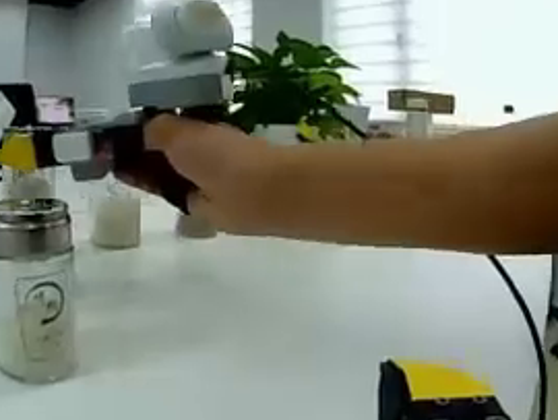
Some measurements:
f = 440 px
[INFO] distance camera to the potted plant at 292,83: 98 centimeters
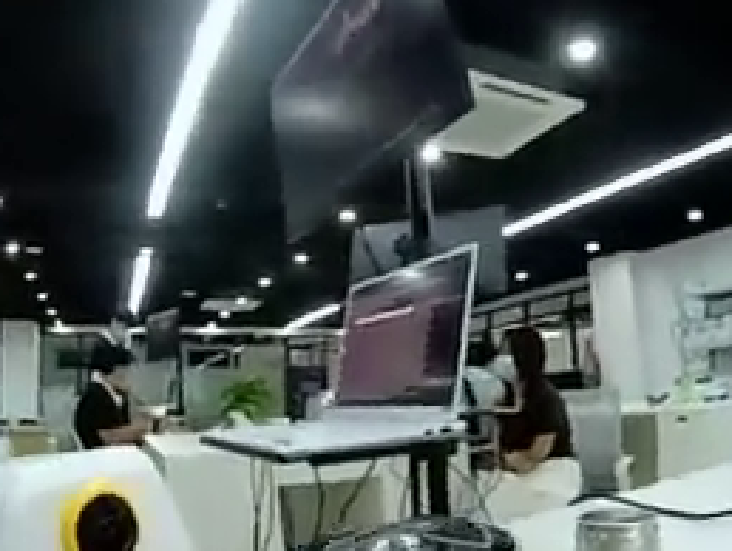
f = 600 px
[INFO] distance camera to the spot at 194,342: 580 centimeters
